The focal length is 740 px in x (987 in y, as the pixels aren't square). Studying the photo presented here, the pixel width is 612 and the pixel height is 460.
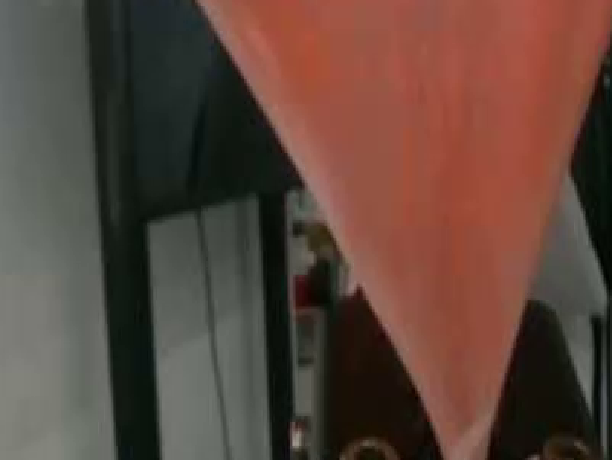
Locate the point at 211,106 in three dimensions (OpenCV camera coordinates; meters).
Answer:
(-0.097, -0.094, 0.782)

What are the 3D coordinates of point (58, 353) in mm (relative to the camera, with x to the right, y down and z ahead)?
(-285, 108, 872)

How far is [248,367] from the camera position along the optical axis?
1263mm

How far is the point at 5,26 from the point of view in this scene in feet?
2.644

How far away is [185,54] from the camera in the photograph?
73.1 centimetres

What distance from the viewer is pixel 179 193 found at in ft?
2.379

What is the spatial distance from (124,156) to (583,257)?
1204 millimetres

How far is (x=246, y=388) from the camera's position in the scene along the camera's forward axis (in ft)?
4.145

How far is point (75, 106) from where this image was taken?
2.958ft

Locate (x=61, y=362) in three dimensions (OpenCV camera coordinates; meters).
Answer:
(-0.283, 0.117, 0.876)

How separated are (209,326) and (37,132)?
0.395 m

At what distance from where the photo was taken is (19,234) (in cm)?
81.8

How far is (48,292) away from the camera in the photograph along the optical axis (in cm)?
85.8

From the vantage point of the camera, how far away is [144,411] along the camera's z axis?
2.810ft
